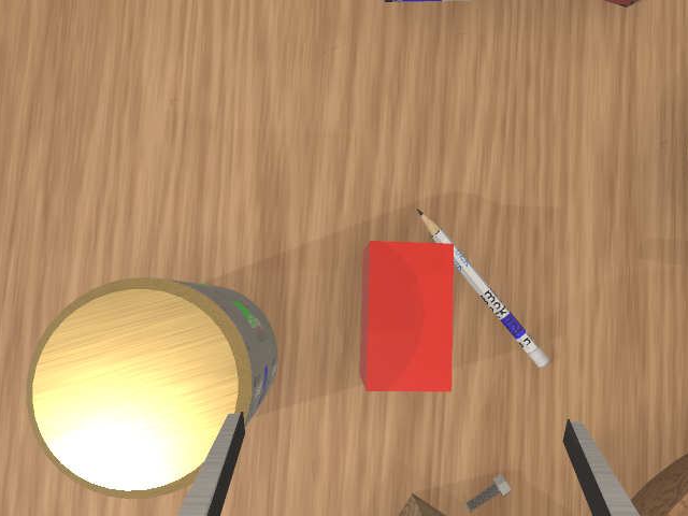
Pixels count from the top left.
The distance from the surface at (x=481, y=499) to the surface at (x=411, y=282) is 13 centimetres.
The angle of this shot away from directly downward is 5°.
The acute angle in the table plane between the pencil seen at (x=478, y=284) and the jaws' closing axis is 49°.
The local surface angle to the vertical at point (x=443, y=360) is 90°.
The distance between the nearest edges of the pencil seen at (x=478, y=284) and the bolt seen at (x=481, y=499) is 6 centimetres.
